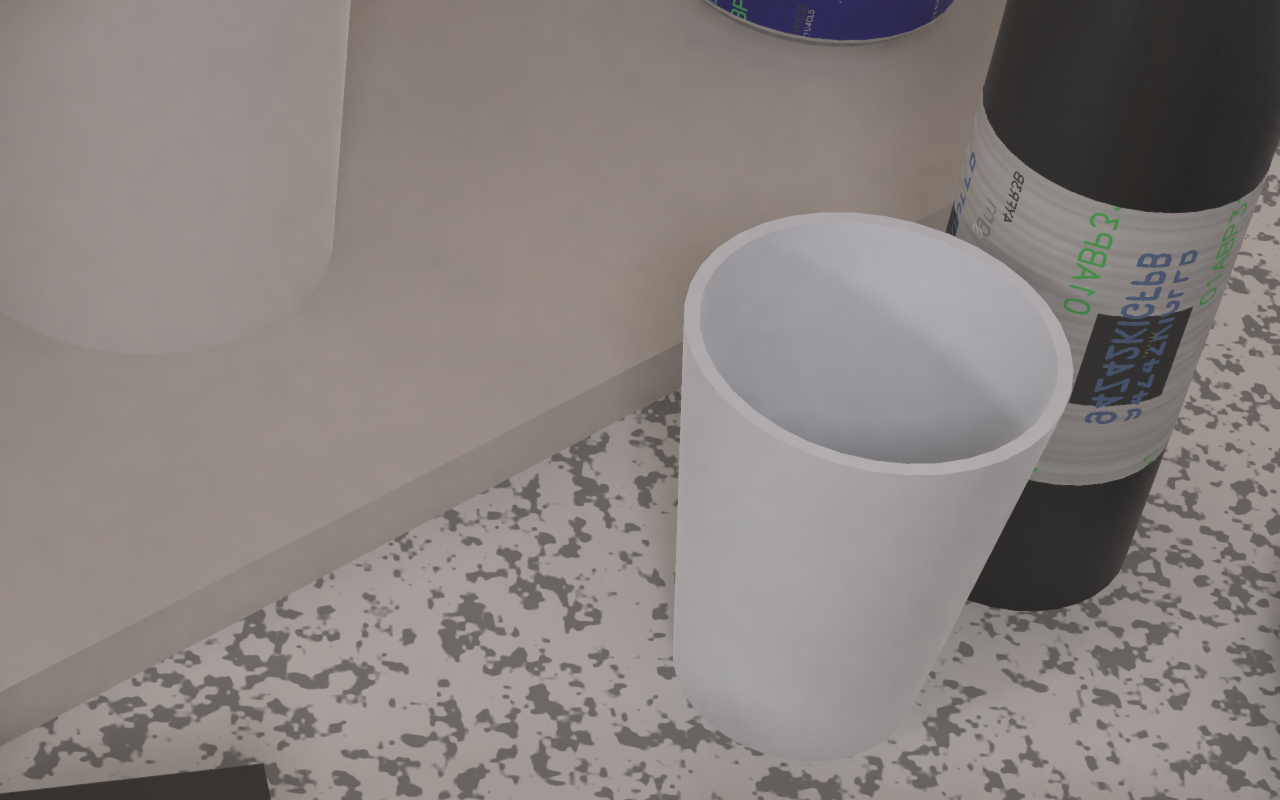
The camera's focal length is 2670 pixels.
Quick one: depth of the surface at (378, 117)?
(A) 22.6 centimetres
(B) 39.1 centimetres
(C) 13.1 centimetres
(D) 67.5 centimetres
(D) 67.5 centimetres
i need the depth for the surface at (349, 81)
(A) 25.4 centimetres
(B) 112.5 centimetres
(C) 68.5 centimetres
(D) 41.7 centimetres
(C) 68.5 centimetres
How far do you reckon the surface at (924, 346) is from the cup at (818, 532)?
(A) 6.7 centimetres
(B) 1.5 centimetres
(C) 3.1 centimetres
(D) 0.7 centimetres
(A) 6.7 centimetres
How far from the camera would you say the surface at (924, 346) is?
(A) 55.3 centimetres
(B) 12.3 centimetres
(C) 117.4 centimetres
(D) 26.0 centimetres
(A) 55.3 centimetres
Estimate, in the real 3D scene, the distance from the surface at (349, 81) to the surface at (232, 358).
(A) 11.1 centimetres
(B) 16.0 centimetres
(C) 7.7 centimetres
(D) 22.9 centimetres
(A) 11.1 centimetres
what depth is the cup at (818, 532) at
(A) 50.2 centimetres
(B) 104.0 centimetres
(A) 50.2 centimetres
